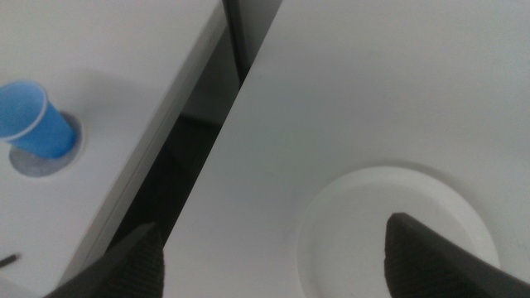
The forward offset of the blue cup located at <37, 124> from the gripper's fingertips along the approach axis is 26.6cm.
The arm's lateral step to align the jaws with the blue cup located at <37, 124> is 23.4cm left.
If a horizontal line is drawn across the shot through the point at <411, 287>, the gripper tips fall above it.
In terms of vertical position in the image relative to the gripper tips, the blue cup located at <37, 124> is further up.
